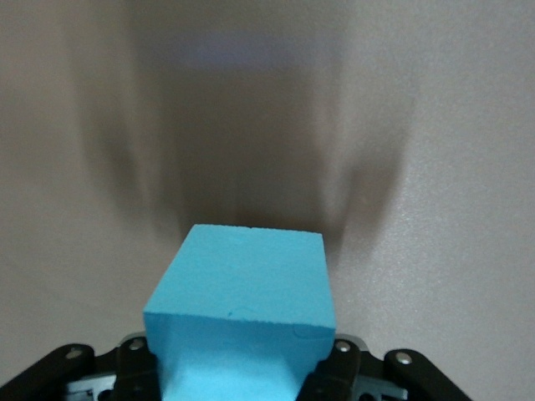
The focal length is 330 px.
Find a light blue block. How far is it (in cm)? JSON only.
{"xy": [240, 322], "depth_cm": 9.6}
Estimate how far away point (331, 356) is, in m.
0.108
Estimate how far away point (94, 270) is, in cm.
18.6
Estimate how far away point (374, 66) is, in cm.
12.0
